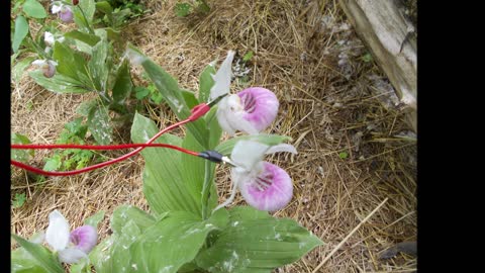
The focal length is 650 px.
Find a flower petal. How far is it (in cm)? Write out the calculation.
Location: (268, 188)
Edge pixels: (240, 191), (292, 185)
Apparent size = √((292 − 240)² + (191 − 185)²) = 52 px
Real size ≈ 4.4 cm
Depth = focal length × real size ÷ apparent size = 650 × 4.4 ÷ 52 = 55.0 cm
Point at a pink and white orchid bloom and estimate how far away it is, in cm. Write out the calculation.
Location: (243, 103)
Edge pixels: (215, 74), (265, 127)
Apparent size = √((265 − 215)² + (127 − 74)²) = 73 px
Real size ≈ 6.0 cm
Depth = focal length × real size ÷ apparent size = 650 × 6.0 ÷ 73 = 53.4 cm
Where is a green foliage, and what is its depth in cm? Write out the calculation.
Location: (164, 172)
Edge pixels: (136, 113), (180, 209)
Apparent size = √((180 − 136)² + (209 − 113)²) = 106 px
Real size ≈ 10.7 cm
Depth = focal length × real size ÷ apparent size = 650 × 10.7 ÷ 106 = 65.6 cm
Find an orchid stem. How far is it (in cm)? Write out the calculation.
Location: (206, 188)
Edge pixels: (204, 218), (208, 161)
Apparent size = √((208 − 204)² + (218 − 161)²) = 57 px
Real size ≈ 5.2 cm
Depth = focal length × real size ÷ apparent size = 650 × 5.2 ÷ 57 = 59.3 cm
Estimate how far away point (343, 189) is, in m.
0.778
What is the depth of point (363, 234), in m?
0.743
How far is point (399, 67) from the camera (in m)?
0.682
